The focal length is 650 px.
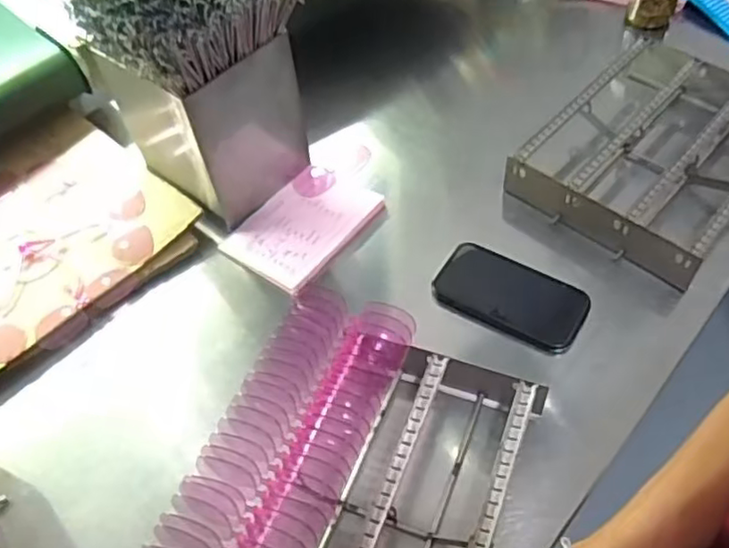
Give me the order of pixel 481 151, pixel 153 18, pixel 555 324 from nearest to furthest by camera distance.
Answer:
pixel 153 18
pixel 555 324
pixel 481 151

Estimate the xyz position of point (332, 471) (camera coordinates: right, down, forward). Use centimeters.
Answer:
(-3.1, 20.1, 65.5)

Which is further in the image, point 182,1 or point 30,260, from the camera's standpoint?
point 30,260

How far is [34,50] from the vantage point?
88.0 centimetres

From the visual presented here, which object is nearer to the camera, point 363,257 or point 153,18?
point 153,18

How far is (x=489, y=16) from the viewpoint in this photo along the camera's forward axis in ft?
3.563

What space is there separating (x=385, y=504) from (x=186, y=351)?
0.291 m

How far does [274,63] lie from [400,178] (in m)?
0.214

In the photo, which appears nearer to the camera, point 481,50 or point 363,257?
point 363,257

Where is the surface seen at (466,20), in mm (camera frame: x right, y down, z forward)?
(170, -416, 1090)

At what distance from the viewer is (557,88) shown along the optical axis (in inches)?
52.25

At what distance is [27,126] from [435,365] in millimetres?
640

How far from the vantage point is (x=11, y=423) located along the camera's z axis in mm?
666

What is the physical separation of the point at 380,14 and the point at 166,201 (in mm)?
465

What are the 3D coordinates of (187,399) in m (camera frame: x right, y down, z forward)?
(-0.182, 0.130, 0.679)

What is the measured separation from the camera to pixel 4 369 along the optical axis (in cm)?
70.0

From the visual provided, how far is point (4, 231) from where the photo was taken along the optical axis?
811mm

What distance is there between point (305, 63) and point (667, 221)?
1.904 feet

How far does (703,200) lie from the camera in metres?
0.779

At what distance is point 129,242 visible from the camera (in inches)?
31.20

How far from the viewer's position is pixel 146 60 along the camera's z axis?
59.0 cm

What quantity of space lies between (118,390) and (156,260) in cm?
16.4

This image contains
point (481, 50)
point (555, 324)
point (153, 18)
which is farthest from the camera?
point (481, 50)
